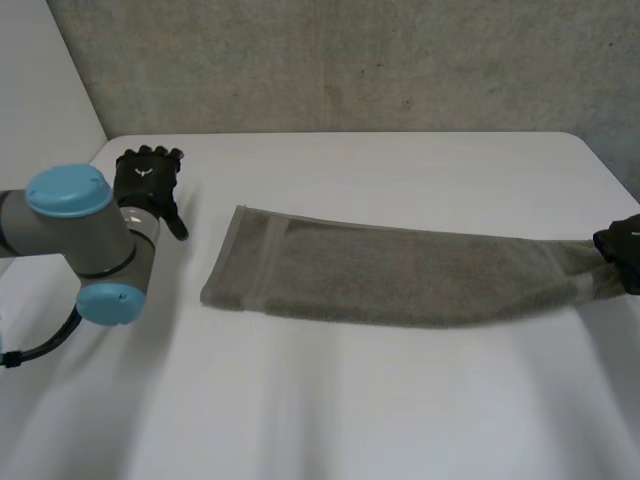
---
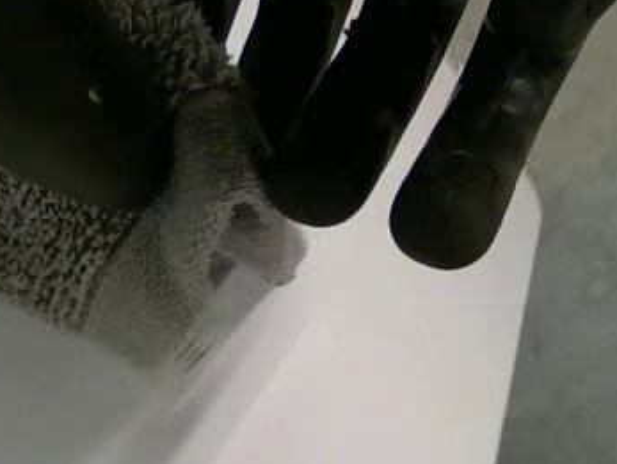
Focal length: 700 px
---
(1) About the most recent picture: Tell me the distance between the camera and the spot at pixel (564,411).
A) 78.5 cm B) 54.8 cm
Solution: A
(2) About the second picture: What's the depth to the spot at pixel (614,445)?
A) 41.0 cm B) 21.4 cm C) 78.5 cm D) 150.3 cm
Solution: C
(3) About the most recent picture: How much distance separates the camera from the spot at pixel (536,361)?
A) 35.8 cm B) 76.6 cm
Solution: B
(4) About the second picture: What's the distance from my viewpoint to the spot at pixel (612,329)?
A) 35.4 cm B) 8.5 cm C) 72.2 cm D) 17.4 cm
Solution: C
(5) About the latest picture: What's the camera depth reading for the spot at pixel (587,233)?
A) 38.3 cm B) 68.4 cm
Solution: B
